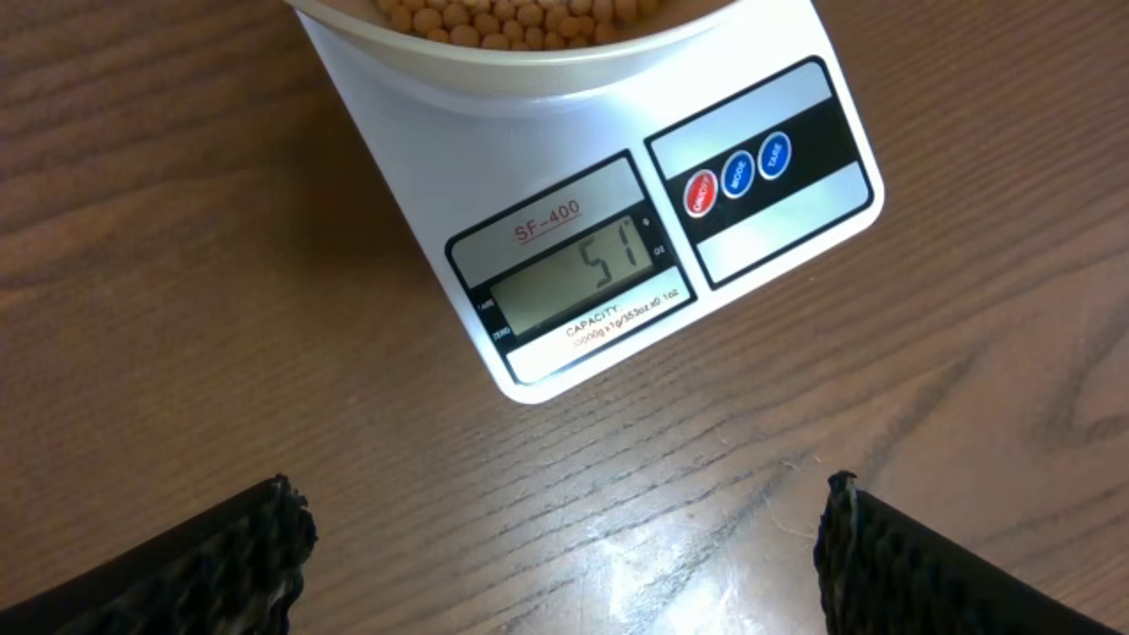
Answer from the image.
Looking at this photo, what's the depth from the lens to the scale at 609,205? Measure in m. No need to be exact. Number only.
0.19

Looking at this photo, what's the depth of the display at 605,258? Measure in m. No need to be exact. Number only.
0.19

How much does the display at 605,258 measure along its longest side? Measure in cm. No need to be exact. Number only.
5

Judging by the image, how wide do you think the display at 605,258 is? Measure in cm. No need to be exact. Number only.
2

